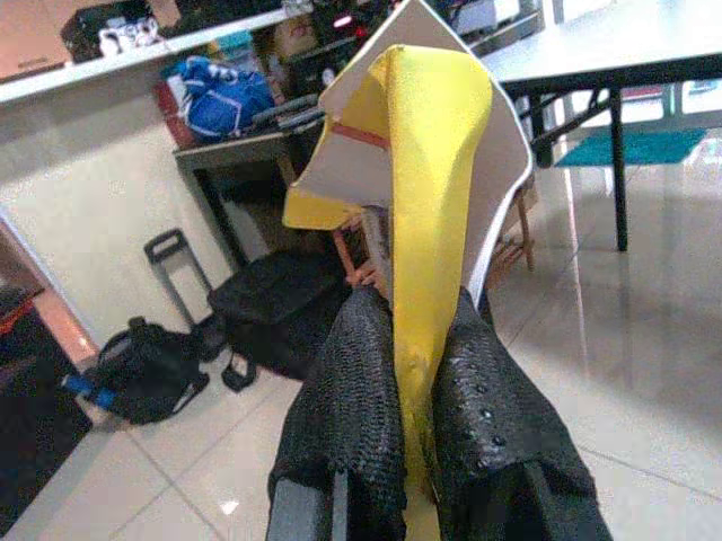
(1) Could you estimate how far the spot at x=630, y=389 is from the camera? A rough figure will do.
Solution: around 0.9 m
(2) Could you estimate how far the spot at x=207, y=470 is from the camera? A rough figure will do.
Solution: around 1.1 m
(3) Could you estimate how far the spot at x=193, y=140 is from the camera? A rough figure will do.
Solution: around 1.4 m
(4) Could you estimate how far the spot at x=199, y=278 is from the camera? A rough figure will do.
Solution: around 1.6 m
